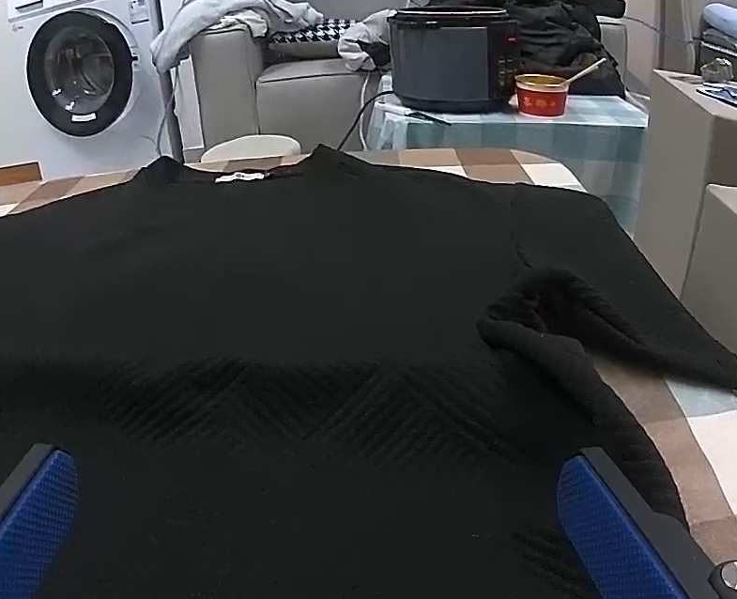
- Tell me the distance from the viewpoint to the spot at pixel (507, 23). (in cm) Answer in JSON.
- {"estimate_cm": 112.5}
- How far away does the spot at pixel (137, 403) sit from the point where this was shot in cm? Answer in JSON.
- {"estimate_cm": 28.0}
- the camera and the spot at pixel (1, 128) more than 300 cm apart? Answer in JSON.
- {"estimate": false}
